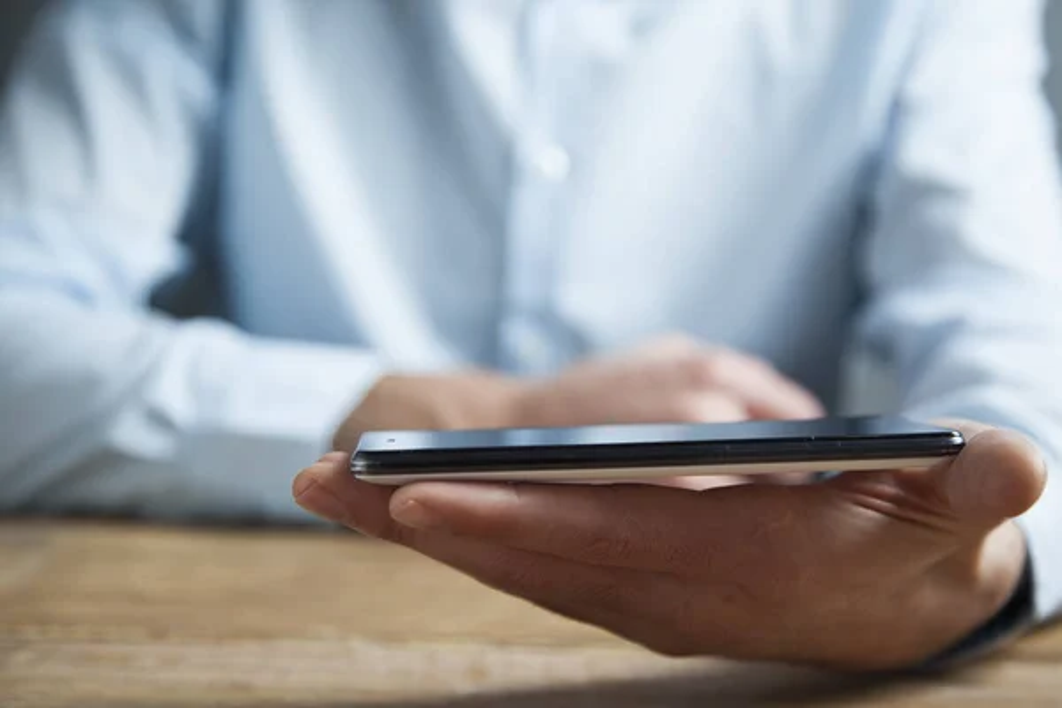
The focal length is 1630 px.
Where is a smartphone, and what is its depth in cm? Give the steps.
Position in the image: (648, 448)
Edges: (351, 459), (961, 443)
Span in pixels = sqrt((961 - 351)^2 + (459 - 443)^2) = 610 px
True span ≈ 14.3 cm
Depth = focal length * true span / span in pixels = 1630 * 14.3 / 610 = 38.2 cm
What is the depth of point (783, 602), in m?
0.42
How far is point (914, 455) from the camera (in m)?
0.39
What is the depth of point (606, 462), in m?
0.38
